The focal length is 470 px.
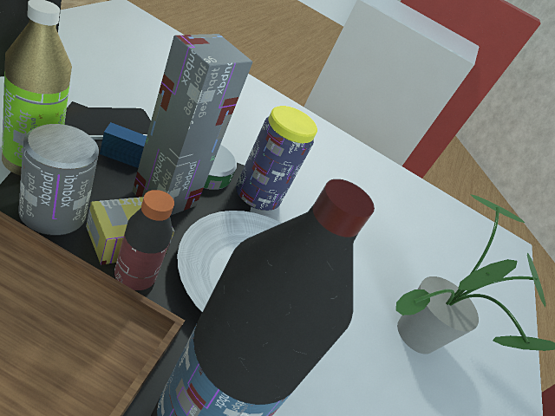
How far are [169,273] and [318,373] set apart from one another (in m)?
0.21

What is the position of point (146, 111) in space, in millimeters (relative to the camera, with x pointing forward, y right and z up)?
(796, -220, 163)

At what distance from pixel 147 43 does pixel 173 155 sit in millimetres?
510

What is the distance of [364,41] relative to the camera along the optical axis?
168.0cm

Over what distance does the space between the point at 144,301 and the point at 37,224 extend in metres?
0.15

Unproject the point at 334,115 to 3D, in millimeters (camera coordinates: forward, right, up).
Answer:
(1857, 222, 361)

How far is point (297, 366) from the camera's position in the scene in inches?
11.56

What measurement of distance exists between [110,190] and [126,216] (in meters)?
0.10

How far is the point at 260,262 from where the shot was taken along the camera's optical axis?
0.913 ft

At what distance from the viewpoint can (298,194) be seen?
2.605 ft

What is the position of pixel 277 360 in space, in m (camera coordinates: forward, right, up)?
(0.286, 0.000, -0.092)

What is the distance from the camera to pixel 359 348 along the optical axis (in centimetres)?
60.3

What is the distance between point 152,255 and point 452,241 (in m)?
0.60

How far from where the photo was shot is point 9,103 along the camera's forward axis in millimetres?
530

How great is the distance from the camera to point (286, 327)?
0.27 metres

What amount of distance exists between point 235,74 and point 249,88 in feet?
1.59

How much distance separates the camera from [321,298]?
0.27m

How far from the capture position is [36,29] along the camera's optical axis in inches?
19.29
